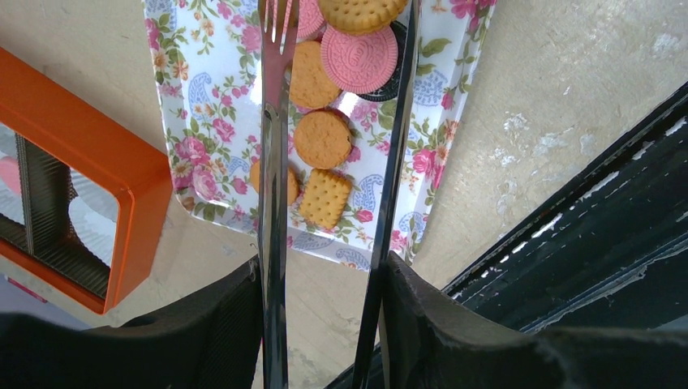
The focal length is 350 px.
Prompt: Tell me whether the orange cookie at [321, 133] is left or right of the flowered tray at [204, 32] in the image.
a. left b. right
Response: b

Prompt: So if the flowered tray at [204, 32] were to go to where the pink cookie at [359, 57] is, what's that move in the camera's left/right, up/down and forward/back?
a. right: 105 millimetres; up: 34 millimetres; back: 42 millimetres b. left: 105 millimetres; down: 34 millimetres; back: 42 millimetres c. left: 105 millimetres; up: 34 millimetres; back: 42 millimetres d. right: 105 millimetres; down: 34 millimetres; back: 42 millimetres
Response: d

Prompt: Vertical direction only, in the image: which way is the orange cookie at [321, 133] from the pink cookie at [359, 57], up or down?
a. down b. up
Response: a

